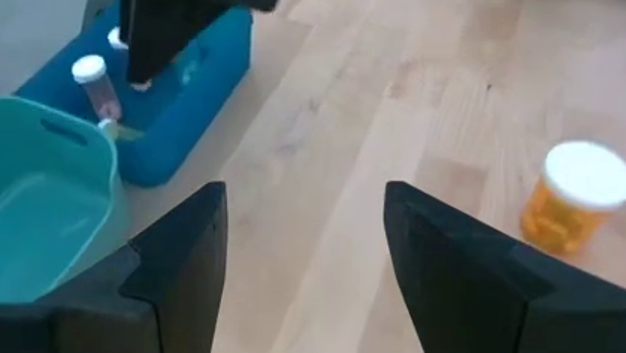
Prompt: Based on the photo, which is farther from the gripper's fingertips: the blue bin at (172, 111) or the bottle at (88, 71)? Format: JSON
Response: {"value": "bottle"}

Prompt: To get to the white cap at (590, 178), must the blue bin at (172, 111) move right or left in the picture? Format: JSON
Response: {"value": "right"}

Prompt: Toward the white cap at (590, 178) in the image: is the blue bin at (172, 111) moved up or down? Format: JSON
Response: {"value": "down"}

